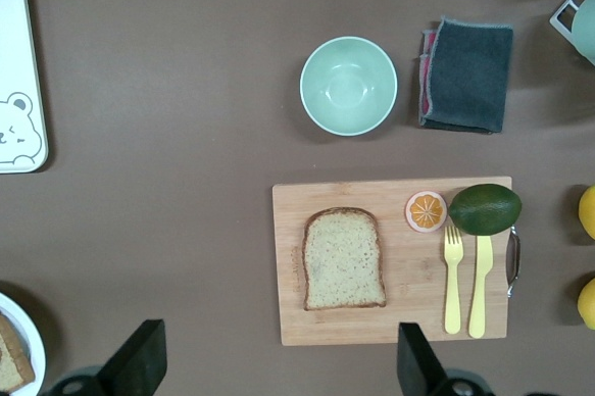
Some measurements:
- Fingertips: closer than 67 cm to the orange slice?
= yes
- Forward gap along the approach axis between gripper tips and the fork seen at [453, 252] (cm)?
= 37.3
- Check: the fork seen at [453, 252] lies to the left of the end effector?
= no
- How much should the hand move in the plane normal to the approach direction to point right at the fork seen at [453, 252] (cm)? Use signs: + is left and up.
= -21.0, -7.3
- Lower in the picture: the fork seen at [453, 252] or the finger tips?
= the finger tips
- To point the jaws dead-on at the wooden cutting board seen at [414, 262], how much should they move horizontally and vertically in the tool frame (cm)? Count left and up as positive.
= -16.0, -9.1
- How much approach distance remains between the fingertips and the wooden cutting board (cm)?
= 38.4
